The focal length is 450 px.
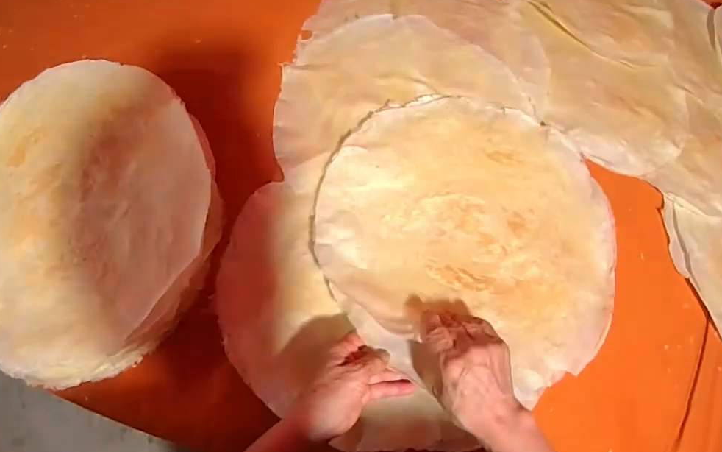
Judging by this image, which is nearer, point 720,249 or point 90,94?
point 90,94

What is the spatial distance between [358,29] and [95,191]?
41.5cm

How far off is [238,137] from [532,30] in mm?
497

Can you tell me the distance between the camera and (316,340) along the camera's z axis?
457 millimetres

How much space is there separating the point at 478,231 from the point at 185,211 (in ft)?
1.084

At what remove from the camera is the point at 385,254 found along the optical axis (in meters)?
0.490

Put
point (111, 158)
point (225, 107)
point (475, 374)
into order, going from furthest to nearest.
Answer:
point (225, 107) → point (111, 158) → point (475, 374)

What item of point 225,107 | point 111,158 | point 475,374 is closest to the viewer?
point 475,374

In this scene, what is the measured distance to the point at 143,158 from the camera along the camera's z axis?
0.461 meters

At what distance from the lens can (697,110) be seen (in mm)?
658

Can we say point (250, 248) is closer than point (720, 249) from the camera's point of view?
Yes

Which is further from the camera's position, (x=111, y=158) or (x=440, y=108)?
(x=440, y=108)

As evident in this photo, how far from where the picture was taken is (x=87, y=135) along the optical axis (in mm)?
467

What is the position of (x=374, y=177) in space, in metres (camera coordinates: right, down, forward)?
(0.016, -0.055, 0.517)

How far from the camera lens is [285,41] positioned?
0.593 metres

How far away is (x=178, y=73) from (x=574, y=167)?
0.562m

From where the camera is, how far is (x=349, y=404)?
1.188ft

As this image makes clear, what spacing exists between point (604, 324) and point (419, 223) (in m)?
0.270

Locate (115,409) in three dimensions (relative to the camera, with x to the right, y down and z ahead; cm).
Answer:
(-26.8, 20.3, 41.4)

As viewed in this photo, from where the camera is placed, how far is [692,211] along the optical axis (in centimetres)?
58.4

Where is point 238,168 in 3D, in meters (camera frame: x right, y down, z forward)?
(-0.141, -0.067, 0.508)

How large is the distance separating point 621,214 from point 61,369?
71.3 cm

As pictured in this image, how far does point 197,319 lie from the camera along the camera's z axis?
44.1cm
